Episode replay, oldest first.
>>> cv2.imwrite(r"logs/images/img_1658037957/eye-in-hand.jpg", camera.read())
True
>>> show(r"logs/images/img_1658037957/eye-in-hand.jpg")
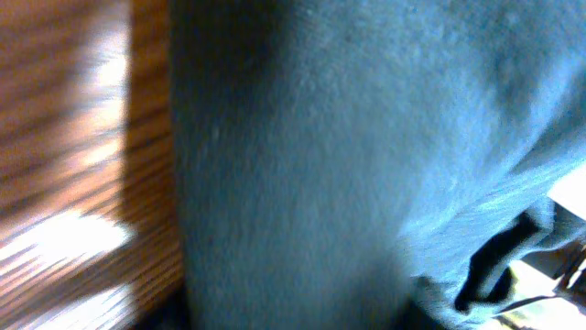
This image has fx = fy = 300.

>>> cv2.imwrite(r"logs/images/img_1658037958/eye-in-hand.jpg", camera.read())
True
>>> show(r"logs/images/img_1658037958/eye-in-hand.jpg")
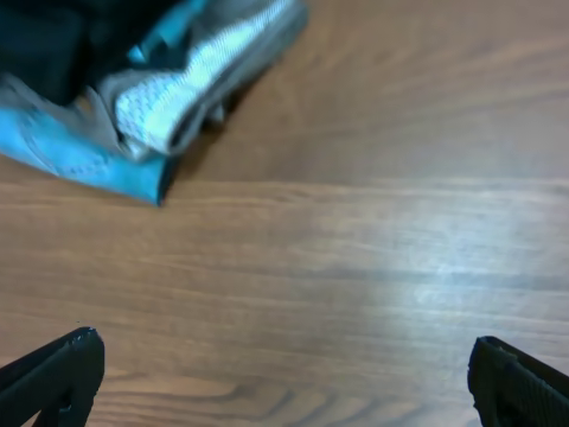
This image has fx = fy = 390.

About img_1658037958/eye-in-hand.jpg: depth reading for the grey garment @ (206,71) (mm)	283
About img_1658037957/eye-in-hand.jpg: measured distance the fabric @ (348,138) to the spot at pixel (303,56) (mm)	25
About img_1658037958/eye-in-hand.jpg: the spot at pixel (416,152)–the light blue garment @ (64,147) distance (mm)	289
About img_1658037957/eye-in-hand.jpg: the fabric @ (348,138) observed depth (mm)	82
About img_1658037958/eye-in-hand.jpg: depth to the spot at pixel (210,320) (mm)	307
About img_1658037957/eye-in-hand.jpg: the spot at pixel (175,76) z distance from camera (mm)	68
